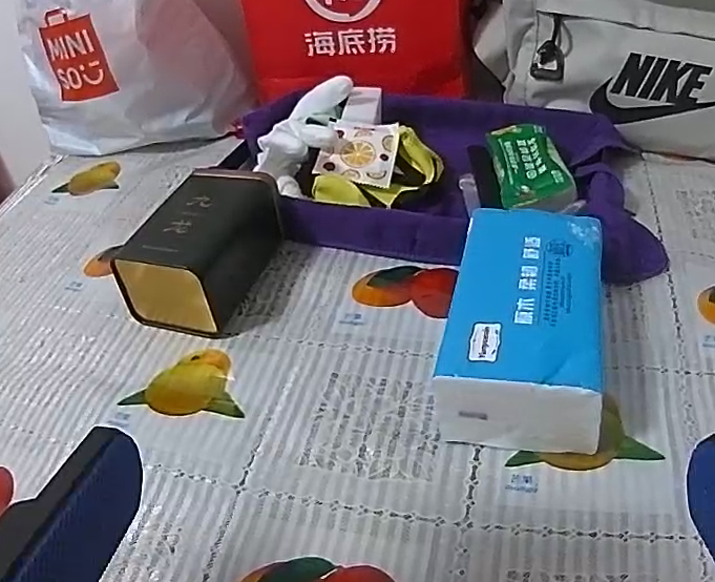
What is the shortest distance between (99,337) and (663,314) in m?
0.41

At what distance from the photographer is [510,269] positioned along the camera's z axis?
0.37m

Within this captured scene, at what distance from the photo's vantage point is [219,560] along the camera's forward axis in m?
0.31

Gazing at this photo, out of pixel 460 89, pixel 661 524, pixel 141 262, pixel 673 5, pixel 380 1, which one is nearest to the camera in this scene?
pixel 661 524

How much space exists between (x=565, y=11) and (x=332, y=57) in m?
0.24

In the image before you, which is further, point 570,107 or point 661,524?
point 570,107

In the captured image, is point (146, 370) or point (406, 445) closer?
point (406, 445)

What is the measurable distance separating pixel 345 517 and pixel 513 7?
48.7 cm

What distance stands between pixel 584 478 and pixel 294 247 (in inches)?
11.58

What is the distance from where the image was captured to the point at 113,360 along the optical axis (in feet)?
1.45

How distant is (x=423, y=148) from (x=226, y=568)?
14.62 inches

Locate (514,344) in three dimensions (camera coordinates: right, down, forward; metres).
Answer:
(0.081, 0.028, 0.327)

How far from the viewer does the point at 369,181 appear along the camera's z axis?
521 mm

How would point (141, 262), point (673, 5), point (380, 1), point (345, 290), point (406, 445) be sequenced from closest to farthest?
point (406, 445) < point (141, 262) < point (345, 290) < point (673, 5) < point (380, 1)

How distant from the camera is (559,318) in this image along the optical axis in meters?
0.34

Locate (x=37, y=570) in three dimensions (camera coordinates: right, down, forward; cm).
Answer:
(-4.6, 4.0, 7.8)

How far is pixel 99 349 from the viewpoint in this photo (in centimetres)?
45.1

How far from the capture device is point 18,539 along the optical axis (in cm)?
7.9

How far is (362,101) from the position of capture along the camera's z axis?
1.899 feet

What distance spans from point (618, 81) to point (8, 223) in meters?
0.63

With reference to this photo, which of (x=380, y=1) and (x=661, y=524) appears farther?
(x=380, y=1)

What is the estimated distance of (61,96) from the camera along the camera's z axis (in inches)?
25.10

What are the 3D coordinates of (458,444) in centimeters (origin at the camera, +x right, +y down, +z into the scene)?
(5.6, 8.7, 35.4)
